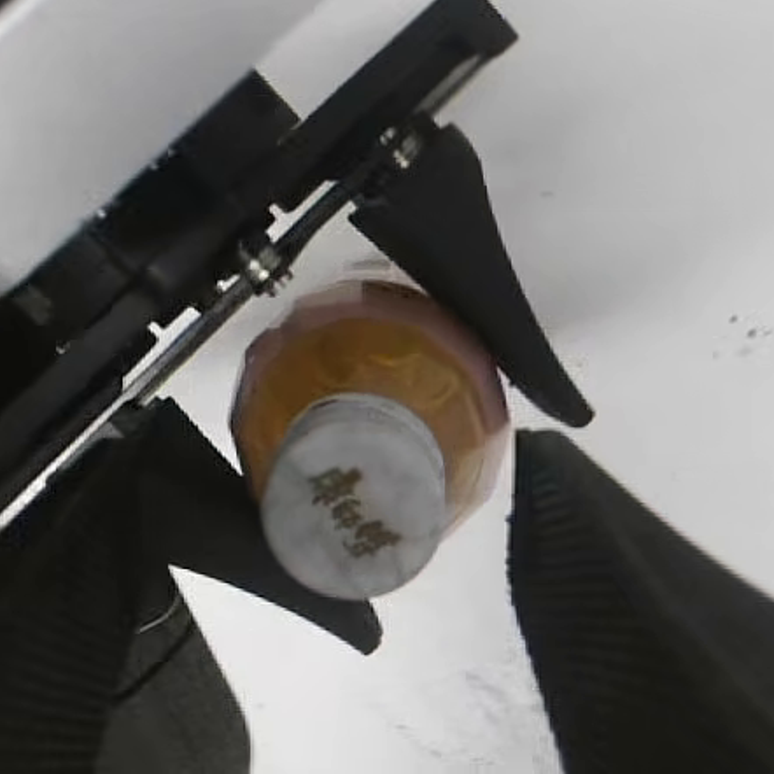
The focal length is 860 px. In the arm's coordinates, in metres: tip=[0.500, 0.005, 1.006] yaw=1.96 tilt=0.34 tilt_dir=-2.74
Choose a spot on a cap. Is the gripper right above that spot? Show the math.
Cap: at (354, 515)
Going straight down, the gripper lands at: (330, 470)
Error right in the picture: about 0.004 m
Error up in the picture: about -0.007 m
Picture right, in the arm's axes = (cos(yaw), sin(yaw)) = (cos(1.96), sin(1.96)) = (-0.379, 0.925)
Picture up, in the arm's axes = (-sin(yaw), cos(yaw)) = (-0.925, -0.379)
Move = error right * picture right + error up * picture up = 0.004 * (-0.379, 0.925) + (-0.007) * (-0.925, -0.379) = (0.005, 0.006) m
Target = tip + move = (0.500, 0.005) + (0.005, 0.006) = (0.505, 0.011) m
Length of the move = sqrt(0.005^2 + 0.006^2) = 0.008 m
Lined up (within 0.02 m)? 0.008 < 0.02, so yes
